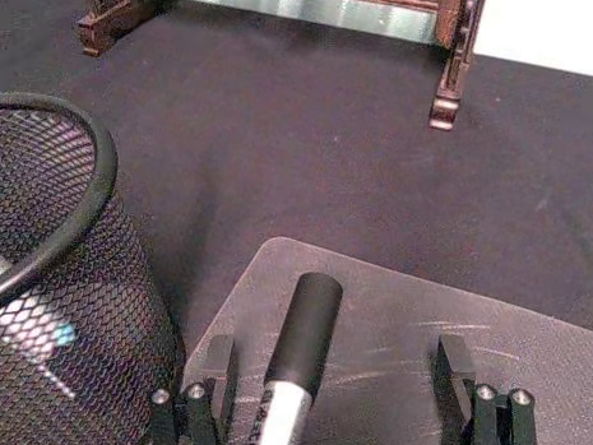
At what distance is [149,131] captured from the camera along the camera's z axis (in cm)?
29.5

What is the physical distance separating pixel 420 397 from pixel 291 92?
0.207 meters

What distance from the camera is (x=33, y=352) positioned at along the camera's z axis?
0.120 m

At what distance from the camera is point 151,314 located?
6.53 inches

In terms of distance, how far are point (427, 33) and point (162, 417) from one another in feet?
1.058

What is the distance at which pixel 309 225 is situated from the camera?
0.242m

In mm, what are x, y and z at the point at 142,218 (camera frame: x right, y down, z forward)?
(-75, -2, 247)

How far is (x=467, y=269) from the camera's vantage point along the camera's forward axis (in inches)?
8.71

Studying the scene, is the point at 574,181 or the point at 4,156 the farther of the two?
the point at 574,181

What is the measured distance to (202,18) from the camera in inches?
15.60

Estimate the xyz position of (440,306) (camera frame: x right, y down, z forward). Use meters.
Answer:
(0.060, 0.035, 0.208)

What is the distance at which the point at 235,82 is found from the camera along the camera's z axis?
1.082 feet

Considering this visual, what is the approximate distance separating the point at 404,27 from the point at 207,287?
257 millimetres

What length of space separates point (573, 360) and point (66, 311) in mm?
177

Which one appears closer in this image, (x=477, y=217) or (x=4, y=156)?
(x=4, y=156)

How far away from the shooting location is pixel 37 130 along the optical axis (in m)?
0.154

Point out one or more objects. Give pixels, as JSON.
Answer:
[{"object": "water-based marker", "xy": [292, 365]}]
